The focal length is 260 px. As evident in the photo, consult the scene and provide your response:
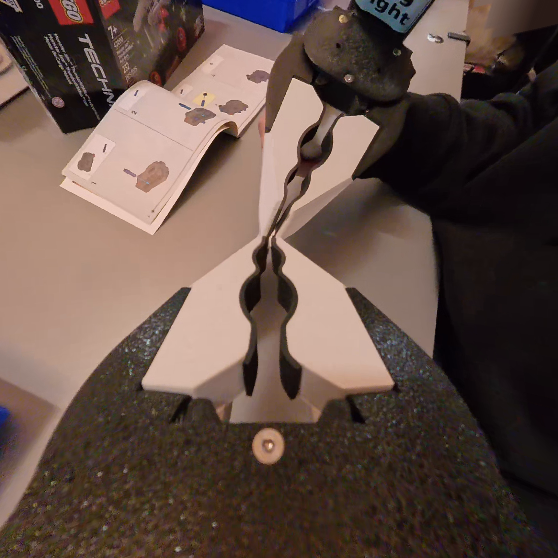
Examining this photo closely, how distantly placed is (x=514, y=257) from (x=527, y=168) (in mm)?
83

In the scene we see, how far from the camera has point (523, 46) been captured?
813 mm

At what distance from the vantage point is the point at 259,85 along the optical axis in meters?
0.391

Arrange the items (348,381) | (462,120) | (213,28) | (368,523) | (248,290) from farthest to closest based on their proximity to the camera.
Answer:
(213,28), (462,120), (248,290), (348,381), (368,523)

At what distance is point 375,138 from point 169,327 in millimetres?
163

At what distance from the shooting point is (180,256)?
264mm

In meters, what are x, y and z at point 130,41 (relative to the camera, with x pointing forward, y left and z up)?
(0.281, 0.172, 0.273)

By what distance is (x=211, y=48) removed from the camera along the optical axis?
0.420 m

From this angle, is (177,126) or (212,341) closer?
(212,341)

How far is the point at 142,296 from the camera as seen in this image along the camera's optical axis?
242mm

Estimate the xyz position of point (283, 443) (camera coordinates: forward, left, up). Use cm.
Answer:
(5.3, -0.1, -3.2)

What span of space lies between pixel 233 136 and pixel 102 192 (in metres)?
0.178

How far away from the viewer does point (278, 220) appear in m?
0.152

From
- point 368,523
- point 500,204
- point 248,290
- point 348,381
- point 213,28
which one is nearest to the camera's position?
point 368,523

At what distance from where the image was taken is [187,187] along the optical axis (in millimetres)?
299

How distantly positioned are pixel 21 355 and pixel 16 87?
1.195 ft

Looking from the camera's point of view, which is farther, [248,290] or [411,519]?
[248,290]

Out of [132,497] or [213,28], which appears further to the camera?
[213,28]

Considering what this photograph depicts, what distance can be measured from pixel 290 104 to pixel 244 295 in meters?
0.128

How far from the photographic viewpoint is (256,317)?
0.249 m

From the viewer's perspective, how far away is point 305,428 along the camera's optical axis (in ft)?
0.179

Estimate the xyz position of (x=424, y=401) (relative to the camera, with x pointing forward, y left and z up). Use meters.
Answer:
(0.064, -0.034, -0.029)

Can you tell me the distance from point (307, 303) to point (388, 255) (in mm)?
238
